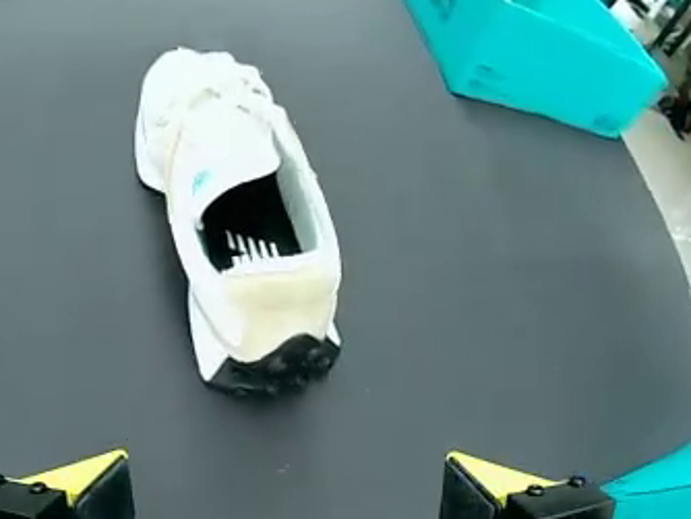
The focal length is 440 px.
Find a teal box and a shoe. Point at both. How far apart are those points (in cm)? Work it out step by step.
Teal box: pixel (547, 52), depth ≈ 35.6 cm
Shoe: pixel (222, 154), depth ≈ 23.4 cm
Gap across the image ≈ 37.2 cm
Depth gap = 35.6 - 23.4 = 12.2 cm
Straight-line distance = √(gap across the image² + depth gap²) = √(37.2² + 12.2²) = 39.1 cm
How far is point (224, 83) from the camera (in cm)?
27.0
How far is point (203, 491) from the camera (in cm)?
24.7
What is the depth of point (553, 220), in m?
0.379
